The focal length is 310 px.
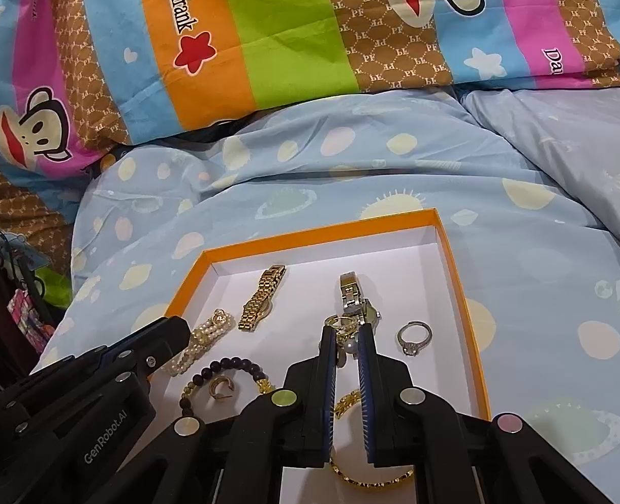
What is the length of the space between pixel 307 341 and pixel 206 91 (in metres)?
0.40

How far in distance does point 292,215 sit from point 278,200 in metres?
0.04

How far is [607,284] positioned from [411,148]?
24.7 centimetres

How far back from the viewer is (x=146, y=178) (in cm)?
50.1

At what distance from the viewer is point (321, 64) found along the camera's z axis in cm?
40.4

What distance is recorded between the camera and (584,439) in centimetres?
8.3

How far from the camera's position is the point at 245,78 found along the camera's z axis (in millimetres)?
408

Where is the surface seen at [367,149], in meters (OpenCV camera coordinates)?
(0.065, -0.120, 0.347)

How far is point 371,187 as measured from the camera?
316 millimetres

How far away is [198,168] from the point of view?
1.492 ft

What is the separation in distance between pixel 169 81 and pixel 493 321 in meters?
0.52

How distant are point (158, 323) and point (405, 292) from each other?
0.15m

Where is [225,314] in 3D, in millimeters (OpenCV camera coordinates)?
(-65, 46, 229)

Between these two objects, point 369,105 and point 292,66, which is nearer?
point 369,105

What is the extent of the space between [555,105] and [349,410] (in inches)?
18.10

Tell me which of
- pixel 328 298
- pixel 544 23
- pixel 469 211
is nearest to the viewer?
pixel 328 298

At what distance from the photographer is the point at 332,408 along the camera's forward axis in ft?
0.26

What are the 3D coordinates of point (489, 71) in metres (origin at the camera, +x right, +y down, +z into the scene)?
(0.264, -0.281, 0.365)

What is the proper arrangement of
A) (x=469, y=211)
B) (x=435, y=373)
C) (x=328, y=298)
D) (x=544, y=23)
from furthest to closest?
1. (x=544, y=23)
2. (x=469, y=211)
3. (x=328, y=298)
4. (x=435, y=373)

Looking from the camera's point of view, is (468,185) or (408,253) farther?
(468,185)

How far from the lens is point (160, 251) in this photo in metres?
0.38

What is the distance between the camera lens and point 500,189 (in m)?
0.24

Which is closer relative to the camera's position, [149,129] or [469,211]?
[469,211]
